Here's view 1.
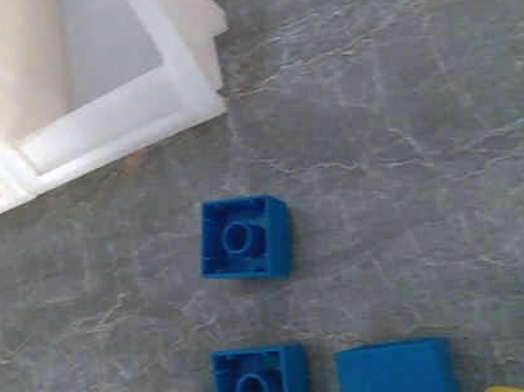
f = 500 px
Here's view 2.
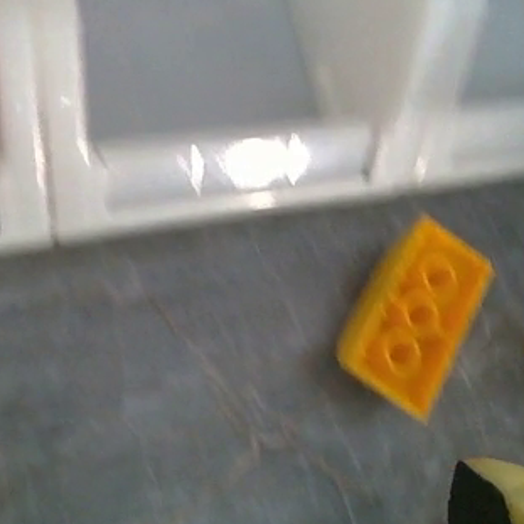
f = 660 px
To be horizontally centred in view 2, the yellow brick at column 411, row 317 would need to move left.
